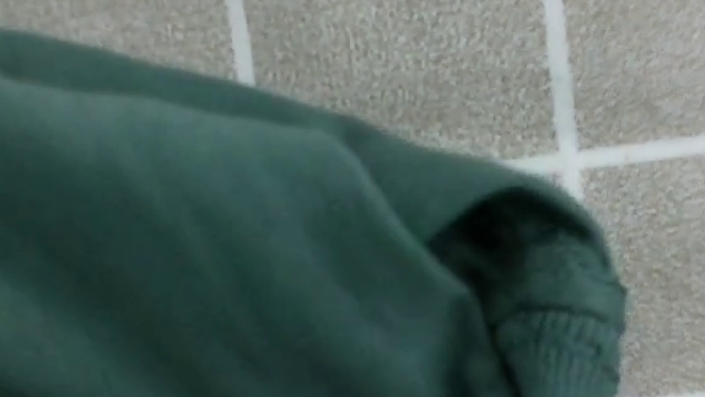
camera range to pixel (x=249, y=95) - 17 cm.
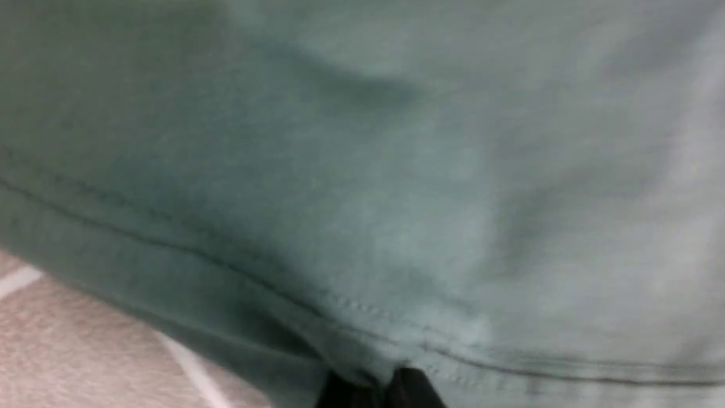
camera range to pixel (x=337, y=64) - 12 cm.
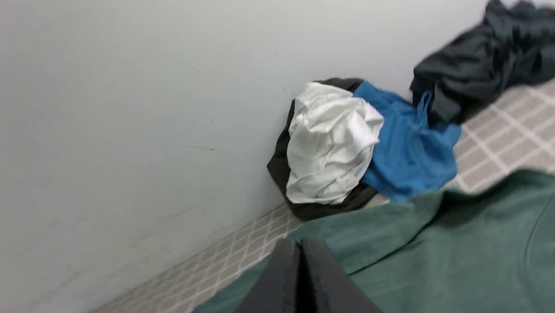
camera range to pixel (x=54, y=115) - 80 cm.
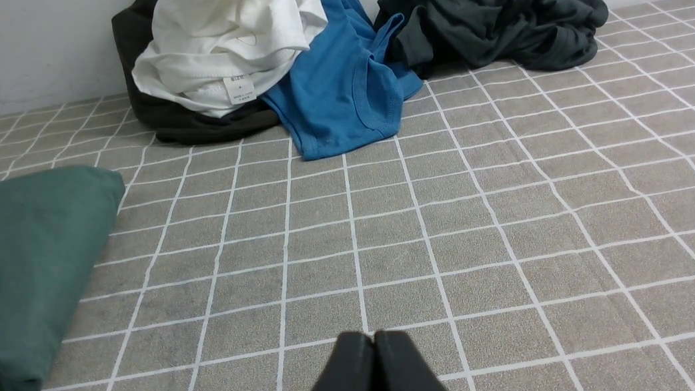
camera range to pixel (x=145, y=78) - 61 cm.
